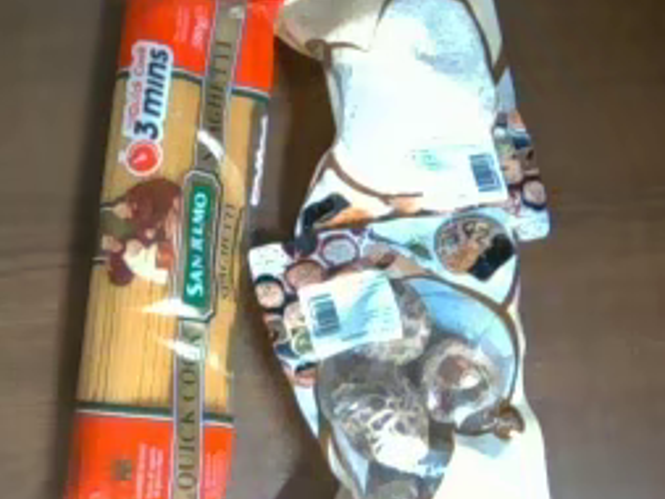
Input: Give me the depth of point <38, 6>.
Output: 47.8 cm
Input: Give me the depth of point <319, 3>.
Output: 50.4 cm
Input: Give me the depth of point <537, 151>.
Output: 55.5 cm
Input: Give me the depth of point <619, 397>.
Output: 54.0 cm
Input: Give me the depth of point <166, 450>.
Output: 41.7 cm
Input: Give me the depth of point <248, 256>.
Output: 47.0 cm
